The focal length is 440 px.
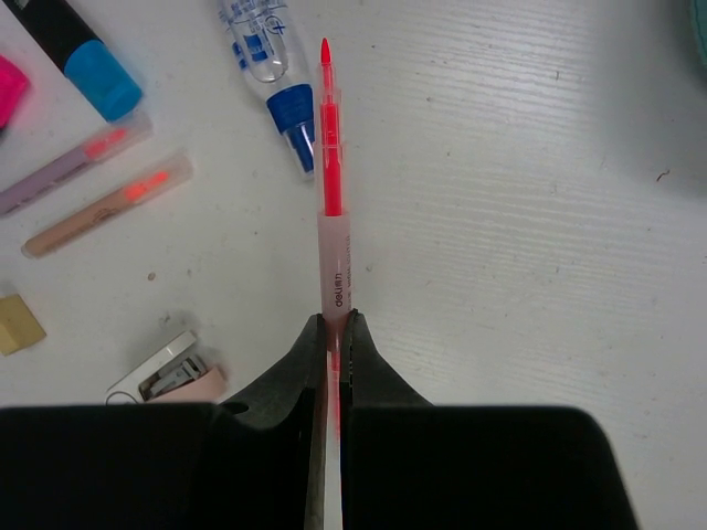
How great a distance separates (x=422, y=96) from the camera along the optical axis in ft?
0.70

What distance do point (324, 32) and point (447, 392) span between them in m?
0.20

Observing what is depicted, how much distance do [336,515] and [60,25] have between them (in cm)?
26.4

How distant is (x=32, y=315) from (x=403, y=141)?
25.4 cm

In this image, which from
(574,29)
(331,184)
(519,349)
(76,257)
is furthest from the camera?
(76,257)

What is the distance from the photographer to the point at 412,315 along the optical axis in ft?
0.78

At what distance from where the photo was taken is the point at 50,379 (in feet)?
0.93

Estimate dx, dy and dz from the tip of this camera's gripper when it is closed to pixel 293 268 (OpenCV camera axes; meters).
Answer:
(-0.029, -0.019, 0.094)

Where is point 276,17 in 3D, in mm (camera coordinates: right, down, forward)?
(-35, -112, 193)

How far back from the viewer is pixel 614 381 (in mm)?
230

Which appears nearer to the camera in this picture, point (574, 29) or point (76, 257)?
point (574, 29)

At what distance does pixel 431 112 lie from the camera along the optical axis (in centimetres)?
21.5

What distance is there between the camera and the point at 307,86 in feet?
0.66

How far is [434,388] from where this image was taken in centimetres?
24.5

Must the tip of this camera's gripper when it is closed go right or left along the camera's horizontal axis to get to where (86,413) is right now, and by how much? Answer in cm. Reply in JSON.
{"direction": "left", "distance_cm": 1.6}

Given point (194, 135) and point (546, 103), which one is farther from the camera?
point (194, 135)

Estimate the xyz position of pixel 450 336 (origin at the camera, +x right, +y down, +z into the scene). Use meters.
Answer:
(0.052, 0.037, 0.238)

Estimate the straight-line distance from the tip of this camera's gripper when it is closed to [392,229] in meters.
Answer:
0.09

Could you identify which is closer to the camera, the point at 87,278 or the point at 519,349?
the point at 519,349

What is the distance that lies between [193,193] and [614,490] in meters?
0.24

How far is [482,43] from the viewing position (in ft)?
0.68

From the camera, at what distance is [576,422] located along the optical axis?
0.108 feet

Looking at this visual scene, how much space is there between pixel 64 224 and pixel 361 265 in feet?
0.57

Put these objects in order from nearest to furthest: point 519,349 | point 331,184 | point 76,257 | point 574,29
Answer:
1. point 331,184
2. point 574,29
3. point 519,349
4. point 76,257

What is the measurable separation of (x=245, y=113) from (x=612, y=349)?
0.751 feet

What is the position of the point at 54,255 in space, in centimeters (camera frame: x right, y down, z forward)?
(-18.3, -0.8, 26.3)

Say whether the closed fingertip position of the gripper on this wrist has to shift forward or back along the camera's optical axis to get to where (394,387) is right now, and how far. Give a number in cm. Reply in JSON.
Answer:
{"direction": "back", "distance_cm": 6.4}
